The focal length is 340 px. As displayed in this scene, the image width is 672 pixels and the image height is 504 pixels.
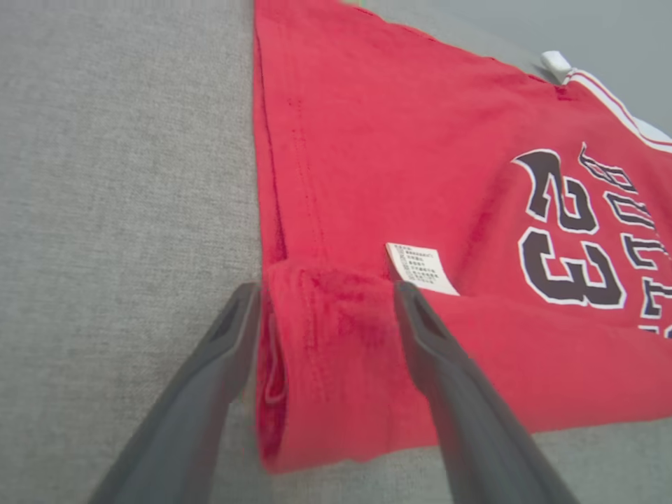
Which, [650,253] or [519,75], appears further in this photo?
[519,75]

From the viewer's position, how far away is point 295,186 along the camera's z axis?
14.5 cm

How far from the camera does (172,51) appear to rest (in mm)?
163

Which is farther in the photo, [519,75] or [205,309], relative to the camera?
[519,75]

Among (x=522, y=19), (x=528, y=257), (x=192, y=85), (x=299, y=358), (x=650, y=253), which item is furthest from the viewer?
(x=522, y=19)

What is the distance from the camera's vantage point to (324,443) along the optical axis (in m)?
0.102

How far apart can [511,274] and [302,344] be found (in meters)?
0.118

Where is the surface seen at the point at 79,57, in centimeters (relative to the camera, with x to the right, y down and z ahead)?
(-10.9, -8.3, 14.4)

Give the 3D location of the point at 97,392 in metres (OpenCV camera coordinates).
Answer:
(-0.071, 0.042, 0.098)

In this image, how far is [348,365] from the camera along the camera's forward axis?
10.9 centimetres

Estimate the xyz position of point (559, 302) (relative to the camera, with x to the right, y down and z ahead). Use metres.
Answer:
(0.115, 0.026, 0.173)

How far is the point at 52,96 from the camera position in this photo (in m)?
0.131

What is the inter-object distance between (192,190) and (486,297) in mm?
127

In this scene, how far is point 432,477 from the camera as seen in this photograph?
12.4cm

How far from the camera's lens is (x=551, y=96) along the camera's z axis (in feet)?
0.903

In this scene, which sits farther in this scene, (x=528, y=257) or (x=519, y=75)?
(x=519, y=75)

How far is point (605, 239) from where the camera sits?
0.213 metres

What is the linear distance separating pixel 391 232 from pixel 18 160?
143 mm

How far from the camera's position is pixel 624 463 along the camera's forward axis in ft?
0.522

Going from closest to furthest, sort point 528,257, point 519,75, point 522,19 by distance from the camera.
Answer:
point 528,257
point 519,75
point 522,19

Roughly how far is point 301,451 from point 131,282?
7.7cm

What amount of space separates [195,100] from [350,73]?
0.084 metres

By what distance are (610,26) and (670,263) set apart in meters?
0.608
